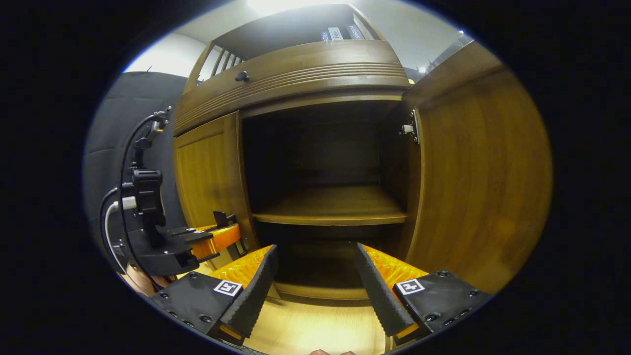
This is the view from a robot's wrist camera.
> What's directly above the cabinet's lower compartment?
A wooden drawer with a grooved front is directly above it.
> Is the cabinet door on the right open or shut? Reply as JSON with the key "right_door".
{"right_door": "open"}
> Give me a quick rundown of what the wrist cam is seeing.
A brown wooden cabinet fills most of the fisheye view, with a shelf inside its lower compartment and a drawer above. Black and orange gripper jaws reach in from the bottom edge, and another black and orange gripper is visible at the left.
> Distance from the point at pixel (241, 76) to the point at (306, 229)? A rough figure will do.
64 centimetres.
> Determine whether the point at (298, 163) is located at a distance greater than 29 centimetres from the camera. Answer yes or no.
Yes.
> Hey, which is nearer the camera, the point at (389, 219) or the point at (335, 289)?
The point at (389, 219).
